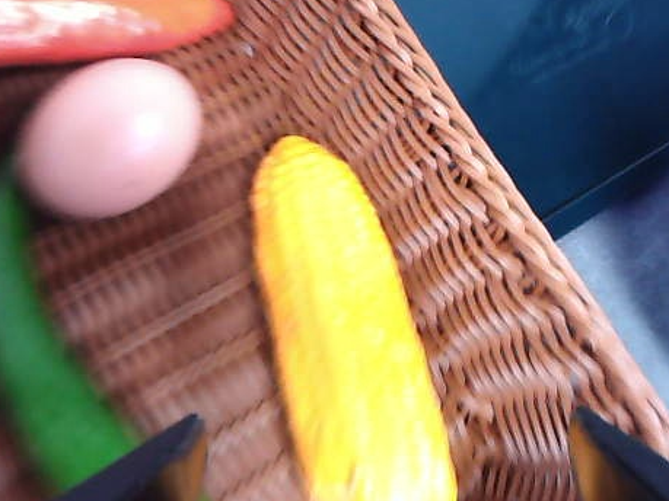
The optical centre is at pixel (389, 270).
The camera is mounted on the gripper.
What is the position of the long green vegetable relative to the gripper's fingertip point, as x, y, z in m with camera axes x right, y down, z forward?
(-0.103, 0.000, 0.069)
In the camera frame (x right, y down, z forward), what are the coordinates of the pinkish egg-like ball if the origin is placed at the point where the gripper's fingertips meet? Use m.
(-0.089, -0.072, 0.086)
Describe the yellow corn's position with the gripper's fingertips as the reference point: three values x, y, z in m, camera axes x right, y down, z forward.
(-0.013, 0.009, 0.071)
